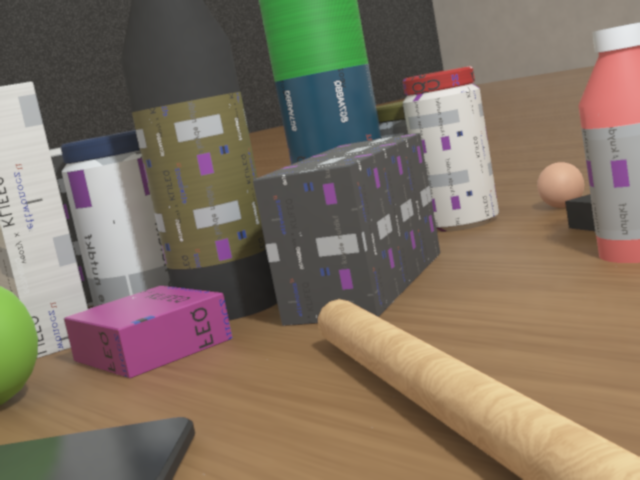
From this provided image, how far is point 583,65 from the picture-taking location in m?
4.00

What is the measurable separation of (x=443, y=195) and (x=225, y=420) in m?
0.39

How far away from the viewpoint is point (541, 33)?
4.13 meters

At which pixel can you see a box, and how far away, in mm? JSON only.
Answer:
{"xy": [148, 329], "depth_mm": 517}

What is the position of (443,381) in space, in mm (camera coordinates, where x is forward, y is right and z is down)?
(344, 48, 55)

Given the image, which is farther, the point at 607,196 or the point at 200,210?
the point at 200,210

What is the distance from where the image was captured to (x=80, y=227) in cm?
66.2

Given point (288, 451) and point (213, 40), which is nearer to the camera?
point (288, 451)

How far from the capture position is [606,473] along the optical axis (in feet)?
0.81

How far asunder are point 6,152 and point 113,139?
0.09m

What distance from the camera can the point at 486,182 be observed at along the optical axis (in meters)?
0.76

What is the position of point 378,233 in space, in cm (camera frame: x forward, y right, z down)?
(55.4, 3.7, -0.4)

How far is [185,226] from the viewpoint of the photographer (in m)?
0.59

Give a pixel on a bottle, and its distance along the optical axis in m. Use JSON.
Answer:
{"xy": [614, 142], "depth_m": 0.539}

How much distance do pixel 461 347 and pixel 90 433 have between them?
0.19 m

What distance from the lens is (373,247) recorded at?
0.54 meters

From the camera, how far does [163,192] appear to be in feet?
1.95

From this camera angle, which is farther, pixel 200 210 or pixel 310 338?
pixel 200 210

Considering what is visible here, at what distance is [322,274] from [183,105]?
14.6 centimetres
